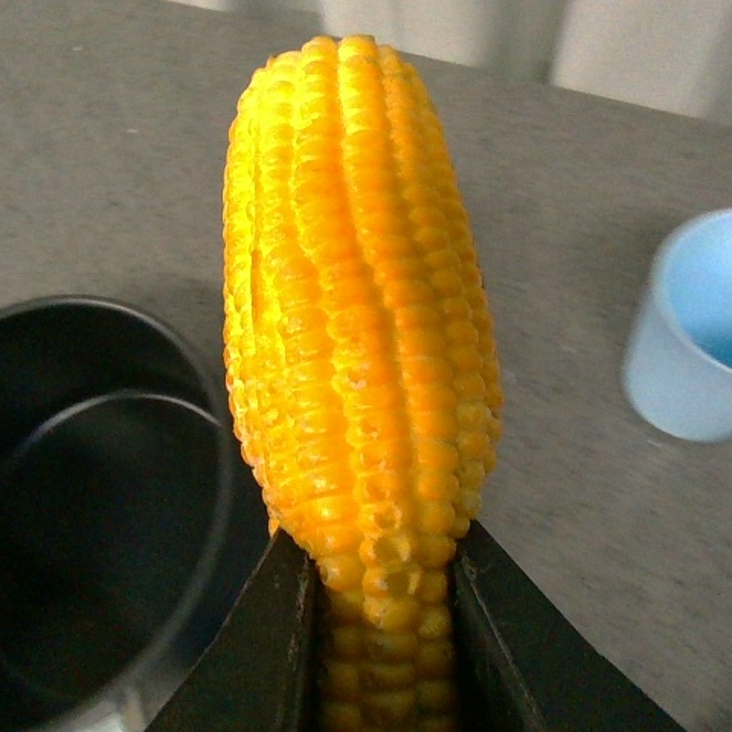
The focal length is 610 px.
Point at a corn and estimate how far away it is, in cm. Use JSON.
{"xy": [363, 385], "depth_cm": 8.1}
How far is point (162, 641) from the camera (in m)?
0.185
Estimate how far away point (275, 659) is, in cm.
6.4
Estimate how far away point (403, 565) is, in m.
0.077
